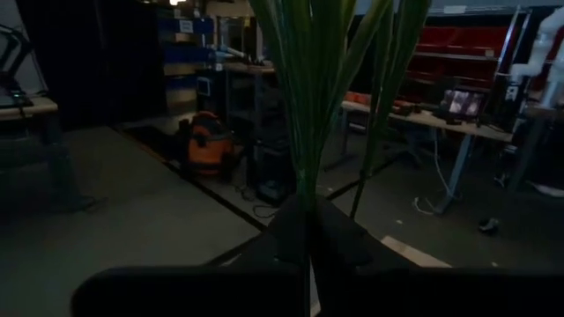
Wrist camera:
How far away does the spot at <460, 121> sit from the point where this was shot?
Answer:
About 2.27 m.
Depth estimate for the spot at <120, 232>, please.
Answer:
About 2.06 m.
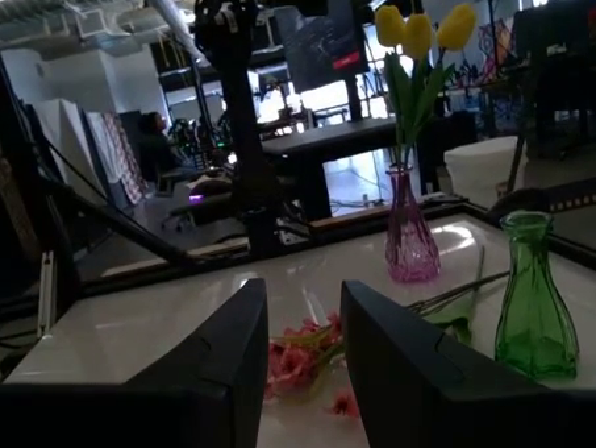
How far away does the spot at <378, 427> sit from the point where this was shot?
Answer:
About 0.08 m.
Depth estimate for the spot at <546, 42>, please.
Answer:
About 4.53 m.
